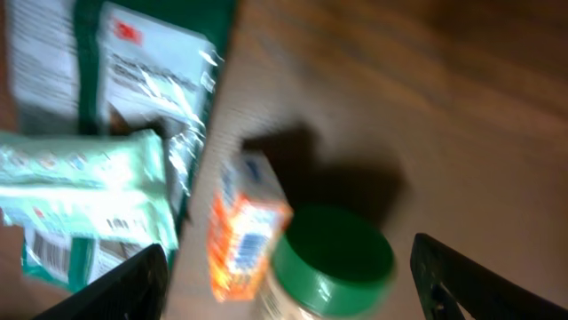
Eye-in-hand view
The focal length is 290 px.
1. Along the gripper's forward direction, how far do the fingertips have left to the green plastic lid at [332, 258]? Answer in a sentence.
Ignoring sideways offset, the green plastic lid at [332, 258] is ahead of the fingertips along the approach axis by 4.0cm.
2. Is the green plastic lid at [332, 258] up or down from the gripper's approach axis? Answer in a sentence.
To aim directly at the green plastic lid at [332, 258], the end effector must shift, in its own frame, down.
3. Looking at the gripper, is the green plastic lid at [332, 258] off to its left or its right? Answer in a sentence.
Horizontally, the green plastic lid at [332, 258] is offset from the gripper to the right.
